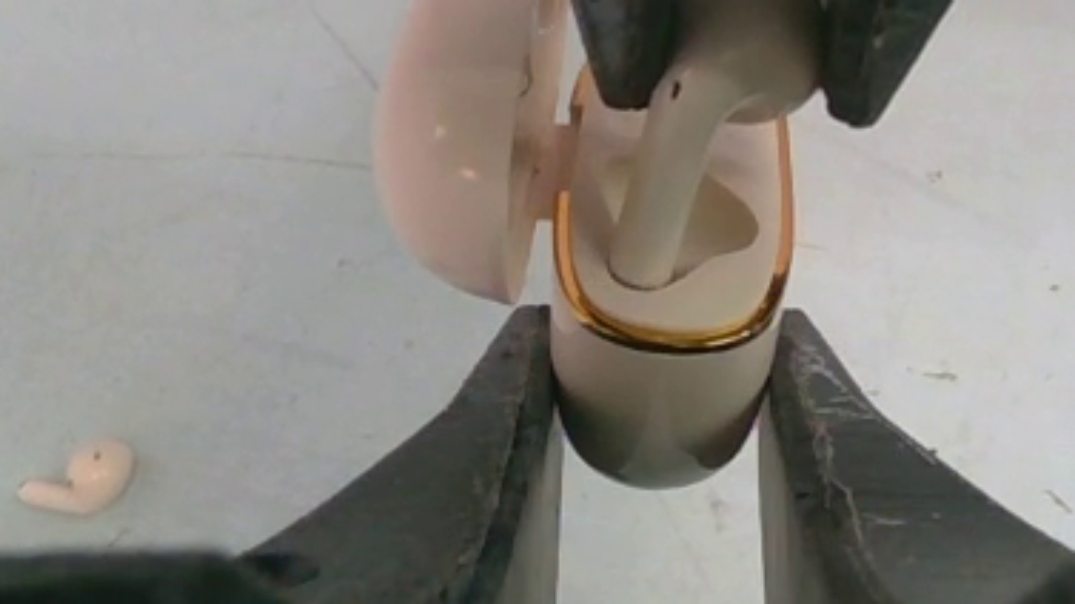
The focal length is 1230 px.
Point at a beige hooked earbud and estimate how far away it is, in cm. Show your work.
Position in the image: (95, 482)
Edge pixels: (47, 508), (131, 450)
Size in pixels = √((131 - 47)² + (508 - 450)²) = 102 px
Actual size ≈ 2.5 cm
Depth = focal length × actual size / size in pixels = 1230 × 2.5 / 102 = 30.1 cm
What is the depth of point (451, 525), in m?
0.084
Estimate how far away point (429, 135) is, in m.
0.107
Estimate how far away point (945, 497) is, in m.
0.091
